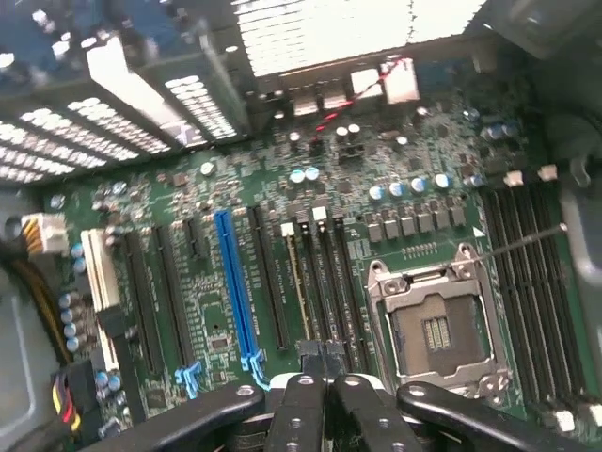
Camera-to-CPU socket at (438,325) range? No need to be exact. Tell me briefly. Maybe 23 cm.
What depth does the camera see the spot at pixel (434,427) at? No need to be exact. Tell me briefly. 9 cm.
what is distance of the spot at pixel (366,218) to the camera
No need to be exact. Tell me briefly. Close to 23 cm.
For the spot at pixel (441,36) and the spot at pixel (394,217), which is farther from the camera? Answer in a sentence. It's the spot at pixel (394,217).
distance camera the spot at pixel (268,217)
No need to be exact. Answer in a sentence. It's roughly 24 cm from the lens.
